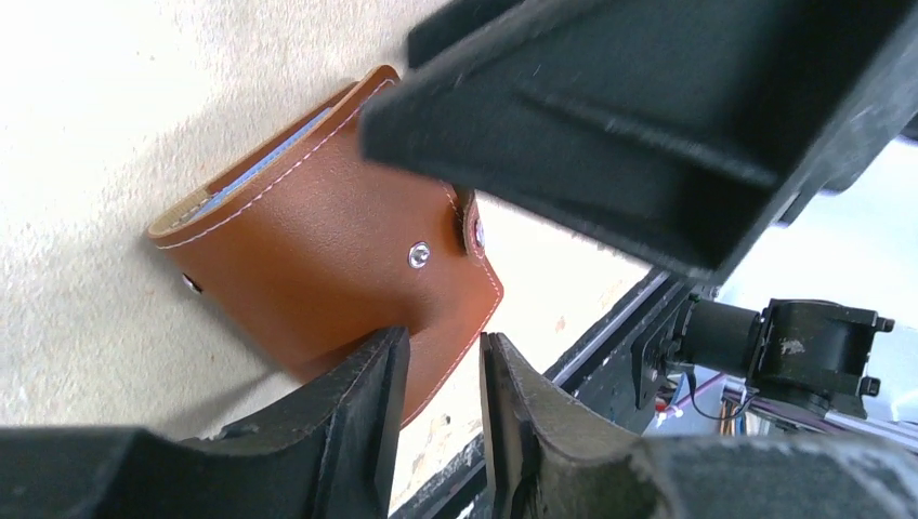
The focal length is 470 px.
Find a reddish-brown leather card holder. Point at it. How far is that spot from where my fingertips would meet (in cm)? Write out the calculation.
Where the fingertips would meet: pixel (441, 340), depth ≈ 14.8 cm
Reddish-brown leather card holder: pixel (329, 243), depth ≈ 12.9 cm
Forward = object depth - fingertip depth = 12.9 - 14.8 = -1.9 cm
Right of the fingertips ≈ -3.0 cm
Down from the fingertips ≈ -3.0 cm
Straight-line distance = √(forward² + right² + down²) = √((-1.9)² + (-3.0)² + (-3.0)²) = 4.6 cm
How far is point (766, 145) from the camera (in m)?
0.09
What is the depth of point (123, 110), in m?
0.10
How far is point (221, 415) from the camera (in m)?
0.14
